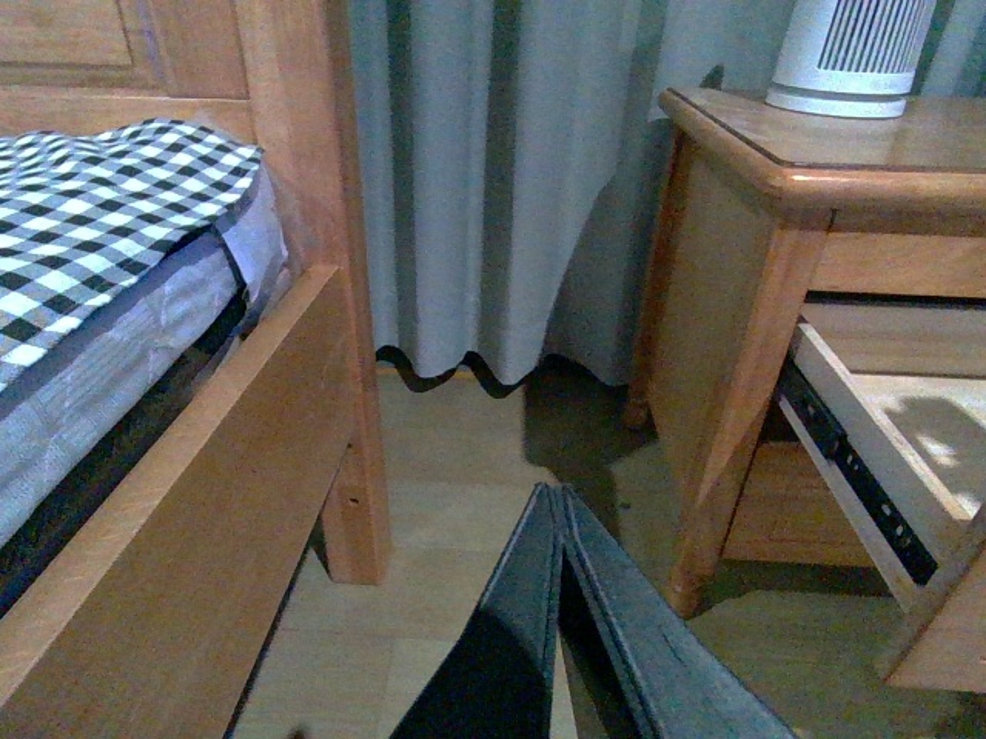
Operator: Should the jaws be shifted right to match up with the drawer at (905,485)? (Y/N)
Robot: Y.
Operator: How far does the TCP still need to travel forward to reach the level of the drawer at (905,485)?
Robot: Around 17.4 centimeters forward.
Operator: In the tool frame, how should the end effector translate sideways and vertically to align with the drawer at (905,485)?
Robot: The gripper should go 21.1 centimeters right and 14.2 centimeters down.
